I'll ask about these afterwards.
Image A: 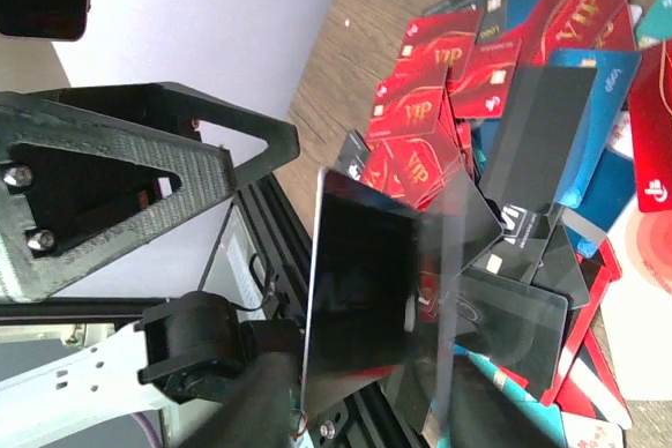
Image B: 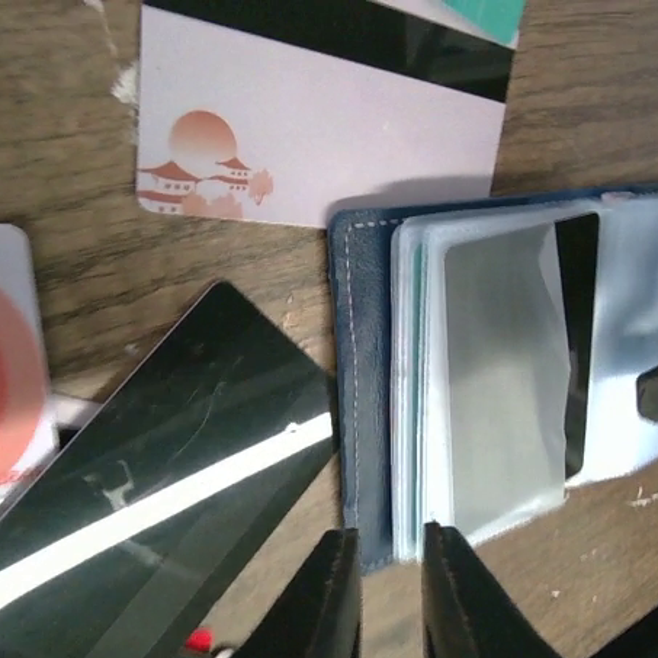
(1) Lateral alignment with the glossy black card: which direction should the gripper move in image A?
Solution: right
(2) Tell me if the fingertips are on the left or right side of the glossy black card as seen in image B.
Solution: right
